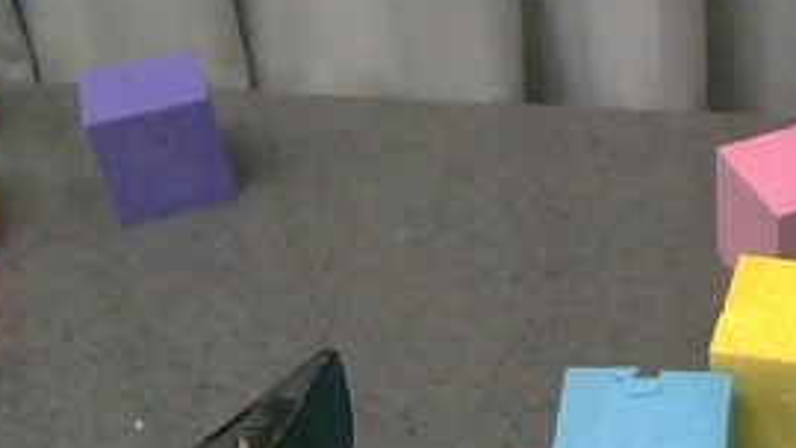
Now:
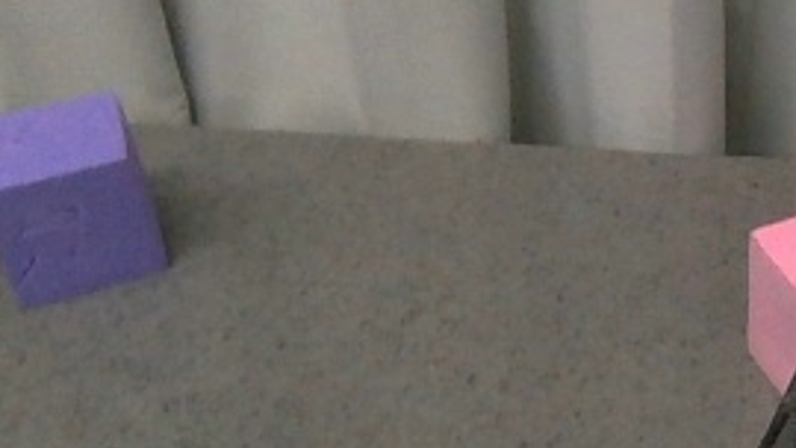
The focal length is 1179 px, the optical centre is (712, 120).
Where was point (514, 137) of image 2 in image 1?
[527, 98]
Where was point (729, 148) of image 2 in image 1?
[710, 106]
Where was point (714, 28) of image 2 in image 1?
out of view
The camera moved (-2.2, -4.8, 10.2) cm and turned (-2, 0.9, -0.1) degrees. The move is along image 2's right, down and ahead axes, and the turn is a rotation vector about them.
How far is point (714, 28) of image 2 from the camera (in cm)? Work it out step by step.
Same point in image 1: out of view, so can't triangulate
Estimated depth ≈ 57.2 cm
